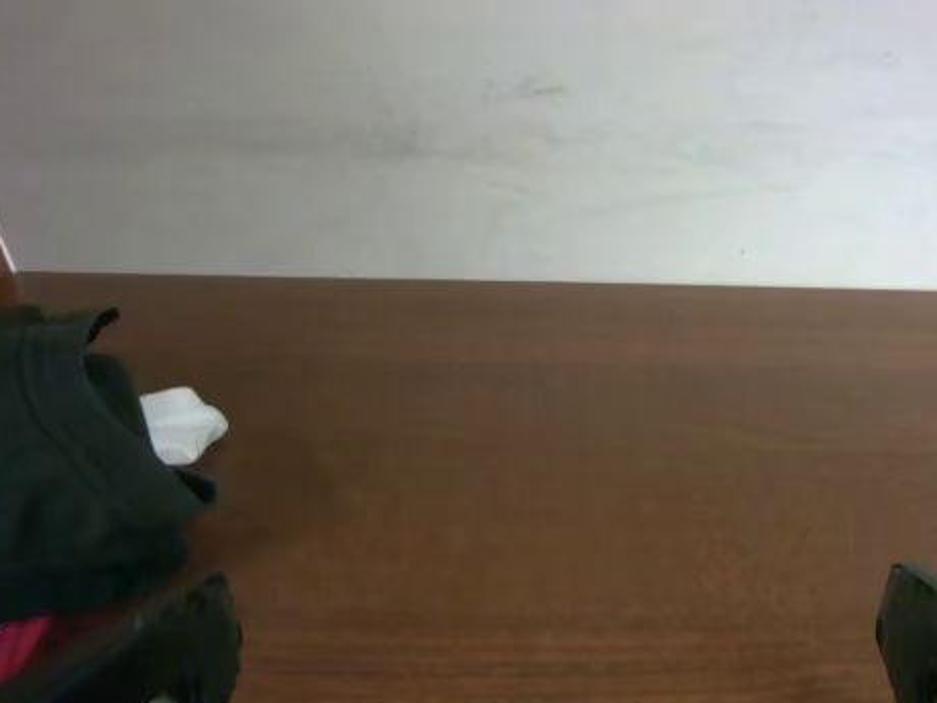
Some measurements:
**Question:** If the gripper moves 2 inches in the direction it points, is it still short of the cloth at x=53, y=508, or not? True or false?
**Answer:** true

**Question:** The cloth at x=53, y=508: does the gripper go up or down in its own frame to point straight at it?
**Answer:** down

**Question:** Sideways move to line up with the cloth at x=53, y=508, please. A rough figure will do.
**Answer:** left: 8 inches

